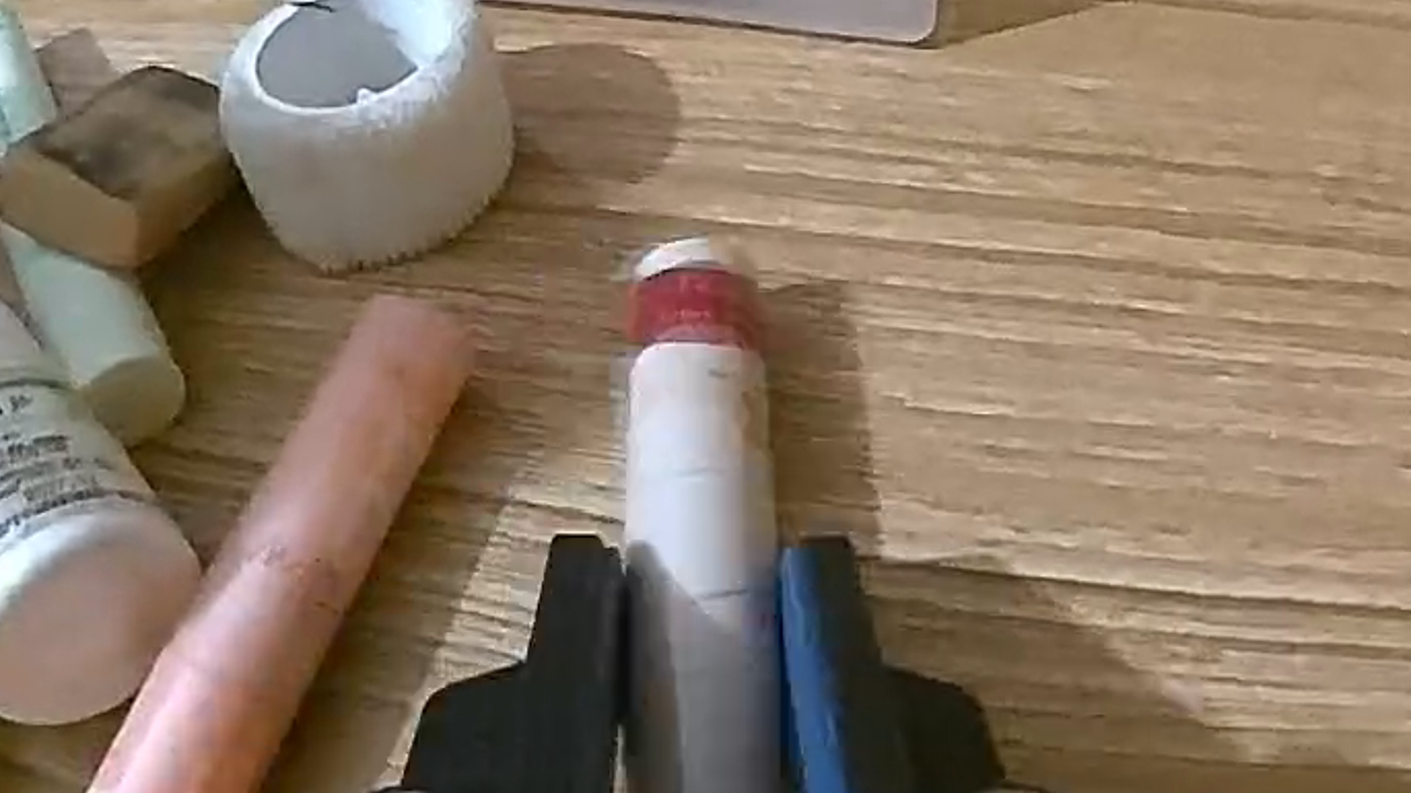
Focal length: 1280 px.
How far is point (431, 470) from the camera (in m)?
0.15
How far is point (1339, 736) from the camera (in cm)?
11.3
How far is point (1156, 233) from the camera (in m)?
0.16
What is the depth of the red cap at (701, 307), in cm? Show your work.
Actual size: about 1.4 cm
Endpoints: (628, 305), (756, 309)
Apparent size = sqrt((756 - 628)^2 + (309 - 305)^2) = 128 px
Distance from the camera = focal length * actual size / apparent size = 1280 * 1.4 / 128 = 14.0 cm
